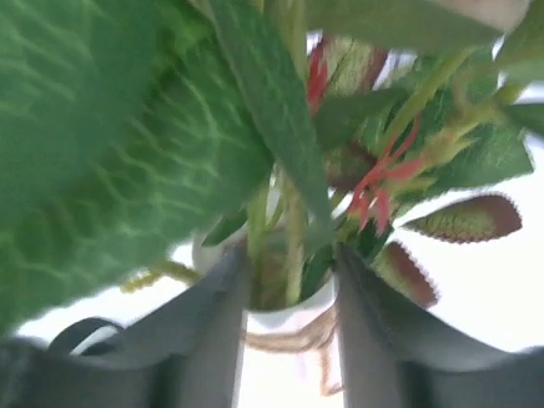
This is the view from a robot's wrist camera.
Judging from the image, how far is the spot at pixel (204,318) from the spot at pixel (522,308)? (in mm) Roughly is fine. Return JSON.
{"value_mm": 400}
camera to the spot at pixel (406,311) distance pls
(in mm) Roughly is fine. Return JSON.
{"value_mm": 92}
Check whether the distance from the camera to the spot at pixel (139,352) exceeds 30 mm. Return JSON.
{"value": true}
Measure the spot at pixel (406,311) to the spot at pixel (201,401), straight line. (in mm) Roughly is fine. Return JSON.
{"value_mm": 41}
